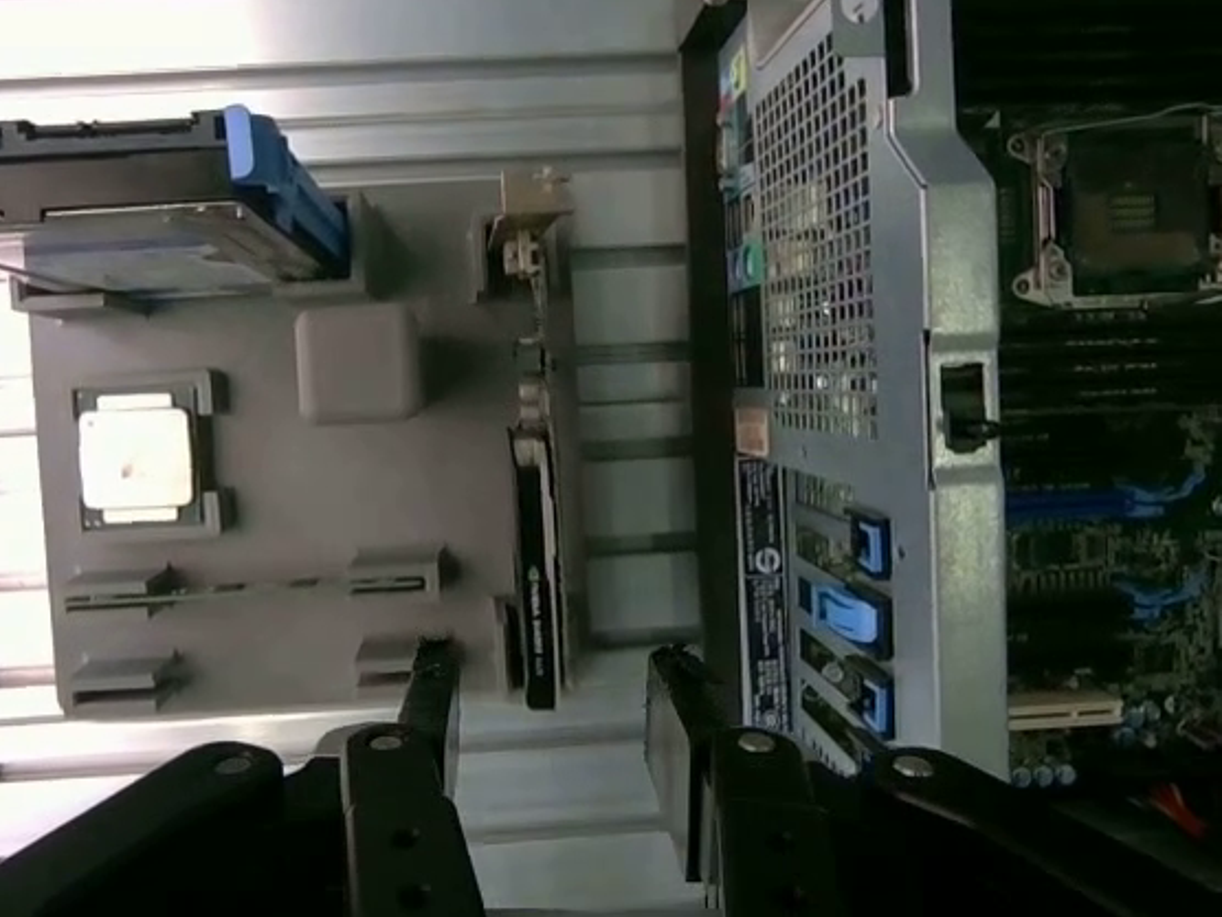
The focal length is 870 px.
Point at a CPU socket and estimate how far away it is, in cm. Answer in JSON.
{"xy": [1126, 201], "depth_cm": 34.1}
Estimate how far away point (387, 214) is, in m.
0.35
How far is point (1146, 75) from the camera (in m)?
0.34
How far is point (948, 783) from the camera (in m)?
0.10
